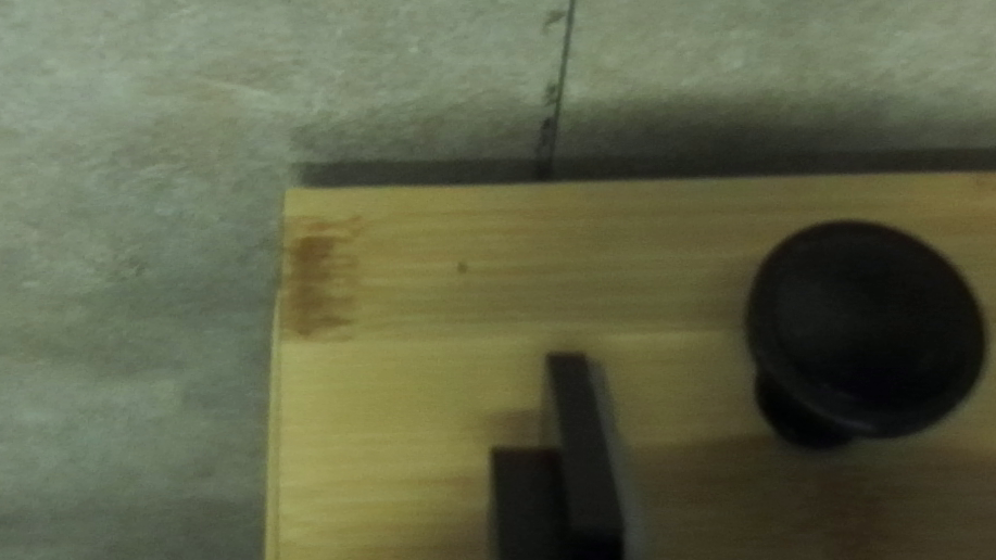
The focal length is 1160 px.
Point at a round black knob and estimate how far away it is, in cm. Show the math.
Location: (869, 335)
Edges: (749, 347), (980, 311)
Size in the image = sqrt((980 - 749)^2 + (347 - 311)^2) = 234 px
Real size ≈ 3.1 cm
Distance from the camera = focal length * real size / size in the image = 1160 * 3.1 / 234 = 15.4 cm
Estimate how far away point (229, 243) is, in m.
0.215
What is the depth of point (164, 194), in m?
0.200
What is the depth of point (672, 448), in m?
0.165
